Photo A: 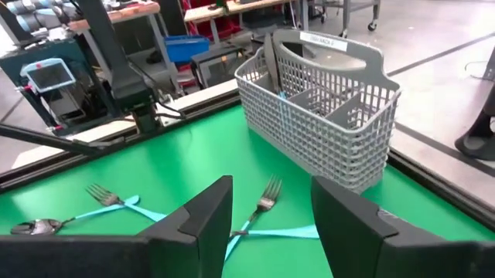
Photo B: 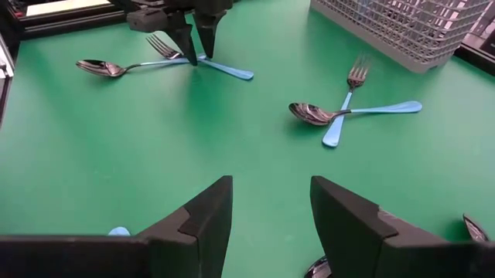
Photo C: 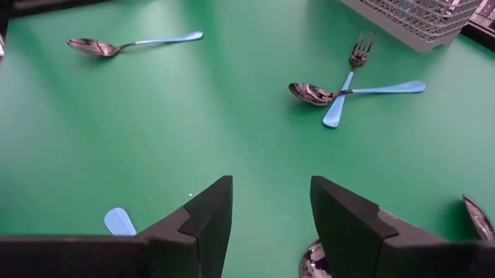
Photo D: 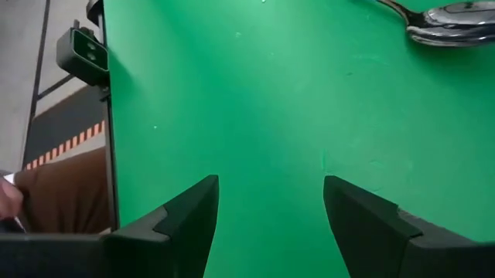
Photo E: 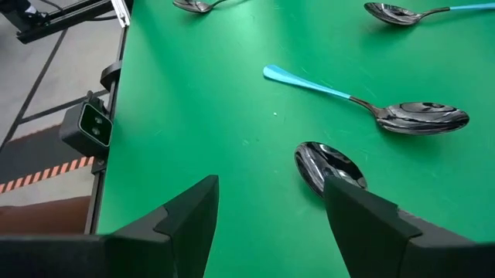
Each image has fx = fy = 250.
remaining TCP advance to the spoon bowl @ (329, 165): 7.5 cm
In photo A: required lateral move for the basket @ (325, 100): Right
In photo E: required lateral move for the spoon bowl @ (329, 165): Right
